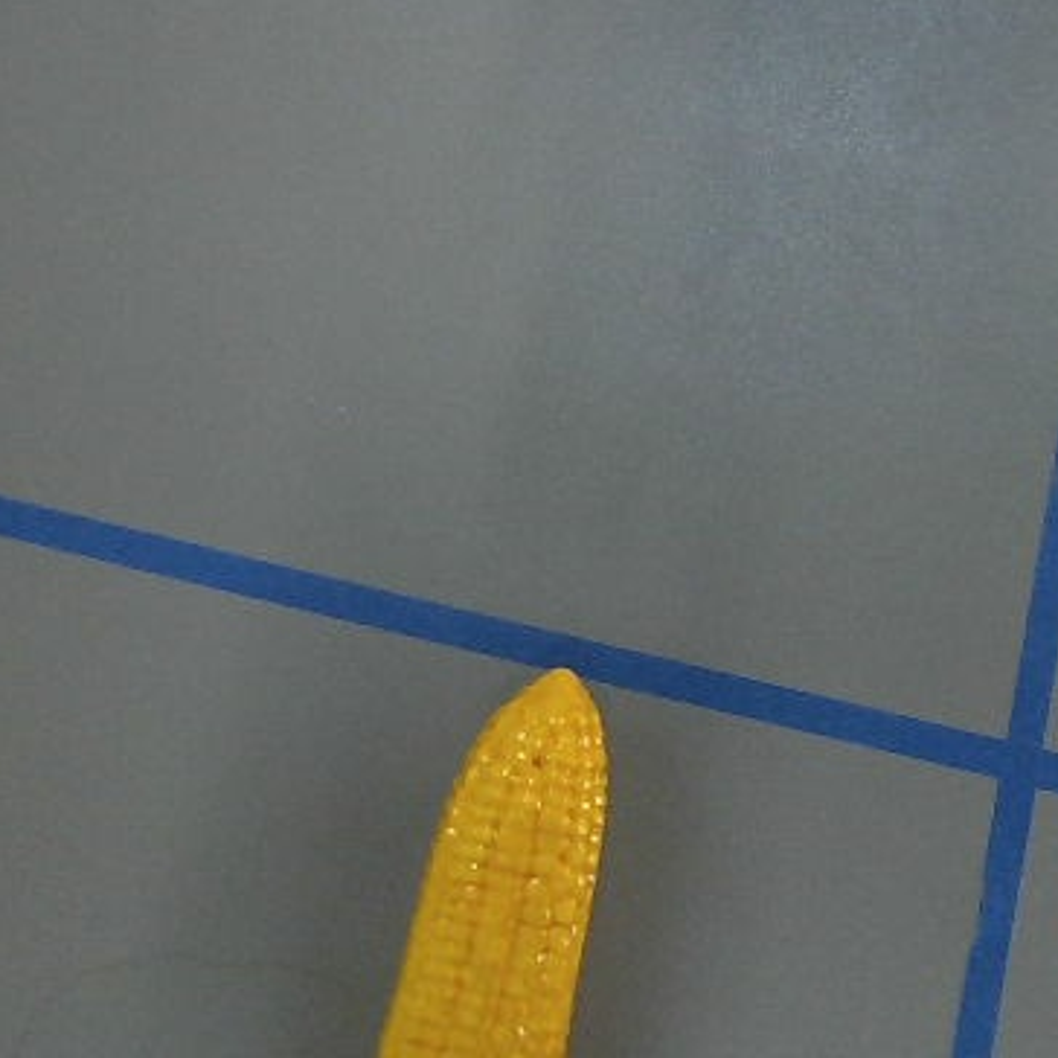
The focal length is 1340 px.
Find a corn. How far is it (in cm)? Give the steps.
Pixel: (504, 914)
Edge pixels: (435, 853), (592, 896)
Size in the image = sqrt((592 - 435)**2 + (896 - 853)**2) = 163 px
Physical size ~ 3.8 cm
Depth = focal length * physical size / size in the image = 1340 * 3.8 / 163 = 31.2 cm
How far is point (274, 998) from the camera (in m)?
0.330
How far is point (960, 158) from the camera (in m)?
0.394
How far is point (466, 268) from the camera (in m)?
0.378
